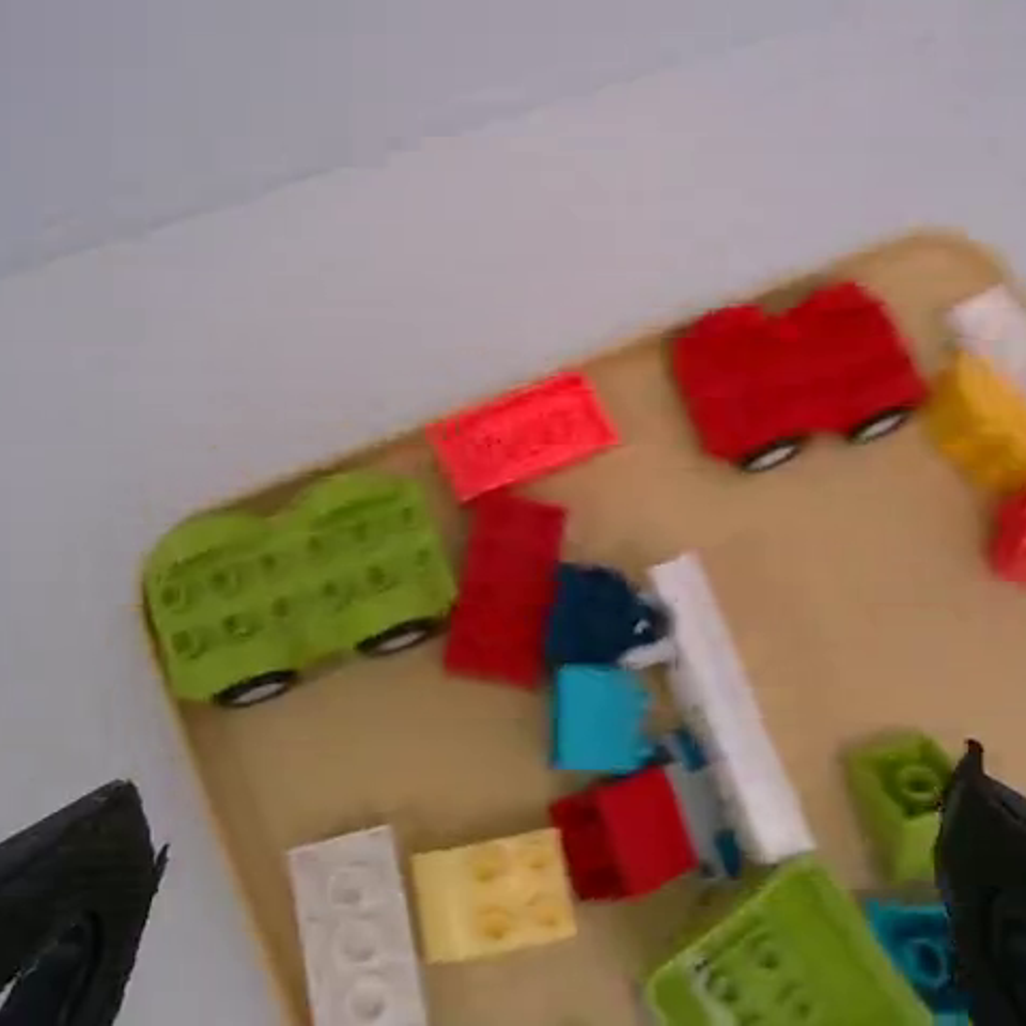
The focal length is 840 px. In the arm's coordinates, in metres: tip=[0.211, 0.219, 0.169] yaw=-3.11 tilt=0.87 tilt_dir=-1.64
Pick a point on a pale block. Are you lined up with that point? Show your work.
Pale block: pixel (496, 894)
Going straight down, the gripper lands at: (479, 861)
Offset right in the image: about 0.006 m
Offset up in the image: about -0.010 m
Image right, in the arm's axes = (cos(yaw), sin(yaw)) = (cos(-3.11), sin(-3.11)) = (-1.000, -0.032)
Image up, in the arm's axes = (-sin(yaw), cos(yaw)) = (0.032, -1.000)
Move = offset right * image right + offset up * image up = 0.006 * (-1.000, -0.032) + (-0.010) * (0.032, -1.000) = (-0.006, 0.010) m
Goal = tip + move = (0.211, 0.219) + (-0.006, 0.010) = (0.205, 0.229) m
Length of the move = sqrt((-0.006)^2 + 0.010^2) = 0.012 m
Lined up (within 0.02 m)? 0.012 < 0.02, so yes
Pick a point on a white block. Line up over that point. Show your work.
White block: pixel (355, 941)
Going straight down, the gripper lands at: (479, 861)
Offset right in the image: about -0.037 m
Offset up in the image: about -0.023 m
Image right, in the arm's axes = (cos(yaw), sin(yaw)) = (cos(-3.11), sin(-3.11)) = (-1.000, -0.032)
Image up, in the arm's axes = (-sin(yaw), cos(yaw)) = (0.032, -1.000)
Move = offset right * image right + offset up * image up = -0.037 * (-1.000, -0.032) + (-0.023) * (0.032, -1.000) = (0.036, 0.024) m
Goal = tip + move = (0.211, 0.219) + (0.036, 0.024) = (0.247, 0.243) m
Length of the move = sqrt(0.036^2 + 0.024^2) = 0.043 m
Lined up before the move (within 0.02 m)? 0.043 >= 0.02, so no
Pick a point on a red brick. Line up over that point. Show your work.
Red brick: pixel (625, 830)
Going straight down, the gripper lands at: (479, 861)
Offset right in the image: about 0.045 m
Offset up in the image: about 0.009 m
Image right, in the arm's axes = (cos(yaw), sin(yaw)) = (cos(-3.11), sin(-3.11)) = (-1.000, -0.032)
Image up, in the arm's axes = (-sin(yaw), cos(yaw)) = (0.032, -1.000)
Move = offset right * image right + offset up * image up = 0.045 * (-1.000, -0.032) + 0.009 * (0.032, -1.000) = (-0.045, -0.010) m
Goal = tip + move = (0.211, 0.219) + (-0.045, -0.010) = (0.166, 0.209) m
Length of the move = sqrt((-0.045)^2 + (-0.010)^2) = 0.046 m
Lined up before the move (within 0.02 m)? 0.046 >= 0.02, so no
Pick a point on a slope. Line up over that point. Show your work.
Slope: pixel (1005, 428)
Going straight down, the gripper lands at: (479, 861)
Offset right in the image: about 0.198 m
Offset up in the image: about 0.153 m
Image right, in the arm's axes = (cos(yaw), sin(yaw)) = (cos(-3.11), sin(-3.11)) = (-1.000, -0.032)
Image up, in the arm's axes = (-sin(yaw), cos(yaw)) = (0.032, -1.000)
Move = offset right * image right + offset up * image up = 0.198 * (-1.000, -0.032) + 0.153 * (0.032, -1.000) = (-0.193, -0.159) m
Goal = tip + move = (0.211, 0.219) + (-0.193, -0.159) = (0.018, 0.060) m
Length of the move = sqrt((-0.193)^2 + (-0.159)^2) = 0.250 m
Lined up before the move (within 0.02 m)? 0.250 >= 0.02, so no
